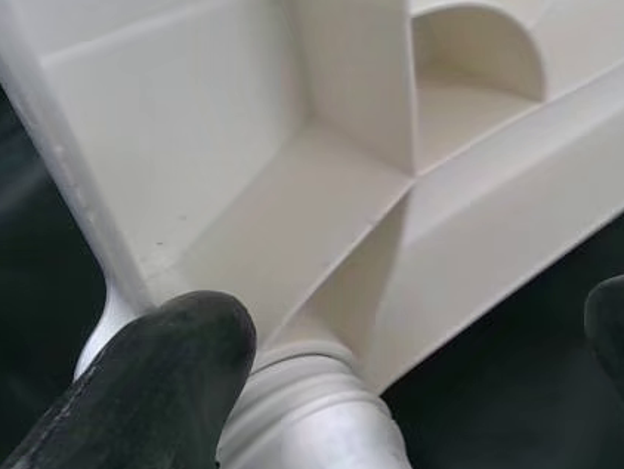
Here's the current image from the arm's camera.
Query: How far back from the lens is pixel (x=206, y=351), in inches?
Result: 3.2 inches
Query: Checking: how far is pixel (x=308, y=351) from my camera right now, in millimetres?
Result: 123 millimetres
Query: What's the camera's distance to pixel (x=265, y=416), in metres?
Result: 0.112 metres
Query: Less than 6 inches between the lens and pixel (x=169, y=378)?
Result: Yep
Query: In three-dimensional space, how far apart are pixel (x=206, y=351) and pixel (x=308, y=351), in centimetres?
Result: 4.5 centimetres
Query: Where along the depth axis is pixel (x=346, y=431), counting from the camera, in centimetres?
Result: 11.8 centimetres
